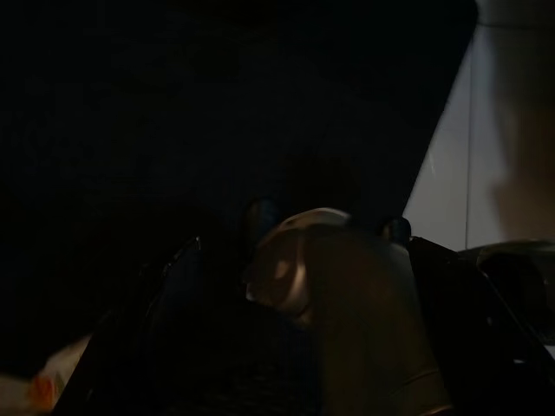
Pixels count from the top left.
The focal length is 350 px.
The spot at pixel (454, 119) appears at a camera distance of 71.6 centimetres.
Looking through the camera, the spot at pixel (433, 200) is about 70.4 centimetres away.
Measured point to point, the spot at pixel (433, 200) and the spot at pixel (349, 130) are 22.8 centimetres apart.
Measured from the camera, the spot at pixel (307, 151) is 63.8 centimetres away.
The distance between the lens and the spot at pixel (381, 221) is 68.3 centimetres.
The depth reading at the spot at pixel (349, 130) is 65.6 centimetres.
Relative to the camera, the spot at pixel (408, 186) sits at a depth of 69.3 centimetres.
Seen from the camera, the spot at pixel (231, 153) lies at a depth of 60.8 centimetres.
